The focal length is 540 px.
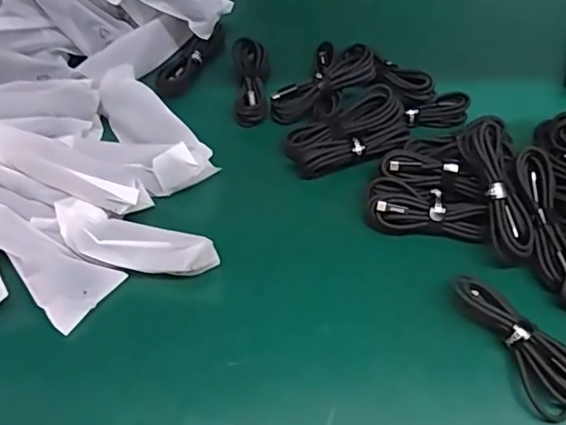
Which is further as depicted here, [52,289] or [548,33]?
[548,33]

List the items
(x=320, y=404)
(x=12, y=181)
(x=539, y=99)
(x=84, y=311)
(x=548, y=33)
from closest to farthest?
(x=320, y=404) → (x=84, y=311) → (x=12, y=181) → (x=539, y=99) → (x=548, y=33)

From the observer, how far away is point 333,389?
0.393 metres

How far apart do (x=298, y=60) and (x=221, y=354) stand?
0.344 meters

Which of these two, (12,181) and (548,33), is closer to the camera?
(12,181)

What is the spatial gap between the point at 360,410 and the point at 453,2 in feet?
1.768

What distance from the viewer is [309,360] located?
407 millimetres

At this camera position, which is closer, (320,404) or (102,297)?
(320,404)

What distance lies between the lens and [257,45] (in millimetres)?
574

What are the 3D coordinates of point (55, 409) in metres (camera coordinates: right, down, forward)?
(-0.168, 0.146, 0.402)

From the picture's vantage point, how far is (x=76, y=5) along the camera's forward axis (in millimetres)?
582

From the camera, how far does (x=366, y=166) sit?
49.1cm

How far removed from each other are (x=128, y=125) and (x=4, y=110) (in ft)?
0.362

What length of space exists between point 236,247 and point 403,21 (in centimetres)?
40.1

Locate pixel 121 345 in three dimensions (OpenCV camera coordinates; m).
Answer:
(-0.125, 0.103, 0.420)

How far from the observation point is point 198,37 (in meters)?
0.598

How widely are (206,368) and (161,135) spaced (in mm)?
231

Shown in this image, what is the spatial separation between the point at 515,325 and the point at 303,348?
0.154 metres

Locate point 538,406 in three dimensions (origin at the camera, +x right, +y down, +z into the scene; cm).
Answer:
(17.7, 13.4, 37.6)

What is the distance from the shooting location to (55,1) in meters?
0.576

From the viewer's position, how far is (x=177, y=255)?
421 mm

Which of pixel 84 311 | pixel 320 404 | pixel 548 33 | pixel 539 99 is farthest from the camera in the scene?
pixel 548 33

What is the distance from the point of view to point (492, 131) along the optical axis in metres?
0.437
